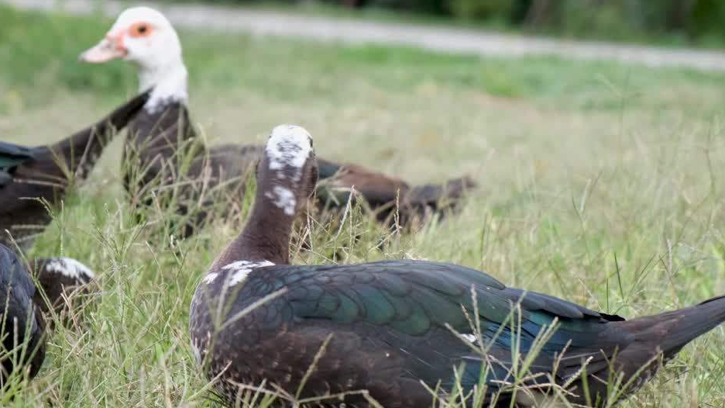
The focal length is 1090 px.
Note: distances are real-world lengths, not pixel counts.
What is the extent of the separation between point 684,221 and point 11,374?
245cm

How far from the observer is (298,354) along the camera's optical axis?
2.56m

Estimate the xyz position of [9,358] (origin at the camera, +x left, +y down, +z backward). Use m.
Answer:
(0.91, 0.40, -2.81)

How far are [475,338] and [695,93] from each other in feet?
24.1

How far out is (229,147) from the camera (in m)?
4.60

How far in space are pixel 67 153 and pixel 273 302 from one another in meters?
2.02

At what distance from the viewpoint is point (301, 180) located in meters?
3.05

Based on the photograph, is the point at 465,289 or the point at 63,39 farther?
the point at 63,39

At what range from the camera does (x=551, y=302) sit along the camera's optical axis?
2764 millimetres

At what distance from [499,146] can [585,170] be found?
5.72 feet

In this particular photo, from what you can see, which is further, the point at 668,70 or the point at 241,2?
the point at 241,2

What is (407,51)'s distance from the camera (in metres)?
12.5

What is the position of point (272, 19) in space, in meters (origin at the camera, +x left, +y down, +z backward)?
(1.38, -2.83, -16.77)

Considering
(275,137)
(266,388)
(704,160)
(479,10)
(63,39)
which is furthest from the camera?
(479,10)

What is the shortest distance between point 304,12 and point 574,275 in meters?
15.4

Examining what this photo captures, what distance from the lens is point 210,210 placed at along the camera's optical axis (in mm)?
4002

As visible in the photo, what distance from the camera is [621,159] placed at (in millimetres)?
4714

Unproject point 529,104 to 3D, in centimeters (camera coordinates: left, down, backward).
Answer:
(-144, -86, -942)

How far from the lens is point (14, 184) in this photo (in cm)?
426

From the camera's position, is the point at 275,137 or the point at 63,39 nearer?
the point at 275,137

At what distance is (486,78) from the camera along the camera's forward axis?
10.2m

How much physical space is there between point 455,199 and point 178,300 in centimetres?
164

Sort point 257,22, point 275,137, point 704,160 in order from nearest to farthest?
point 275,137 → point 704,160 → point 257,22
